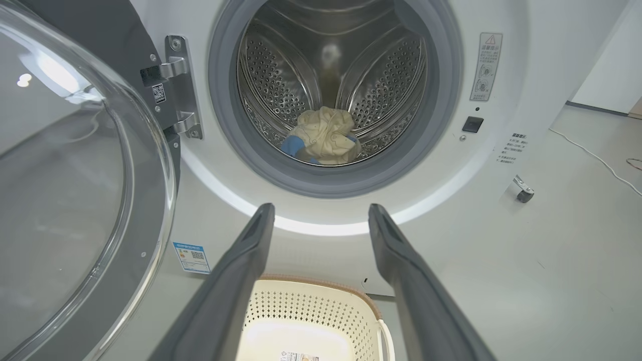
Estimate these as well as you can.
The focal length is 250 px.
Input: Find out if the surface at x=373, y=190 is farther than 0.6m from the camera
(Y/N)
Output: N
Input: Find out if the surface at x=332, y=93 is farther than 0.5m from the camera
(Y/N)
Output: Y
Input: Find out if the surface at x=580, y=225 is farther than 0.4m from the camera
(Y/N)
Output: Y
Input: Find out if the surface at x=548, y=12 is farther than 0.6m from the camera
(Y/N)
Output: N
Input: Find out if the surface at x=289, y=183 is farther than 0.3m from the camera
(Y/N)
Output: Y
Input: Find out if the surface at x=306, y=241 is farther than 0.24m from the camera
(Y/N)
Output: Y
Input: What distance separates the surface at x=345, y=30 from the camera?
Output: The camera is 0.587m from the surface at x=345, y=30.
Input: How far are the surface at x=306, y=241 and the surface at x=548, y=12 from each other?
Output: Looks like 0.471m.
